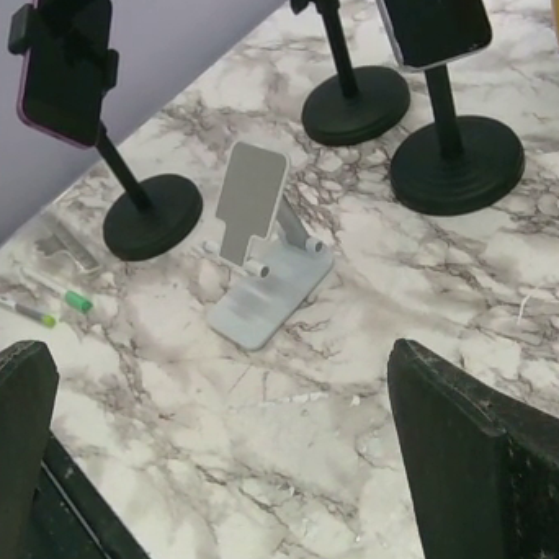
Prompt: To move the dark phone seen at (x=435, y=15) toward the middle of the image, do I slide it right or left?
Response: Left.

Prompt: If the black phone stand seen at (x=456, y=164) had to be moved to sit on the centre marker, should it go right or left?
Response: Left.

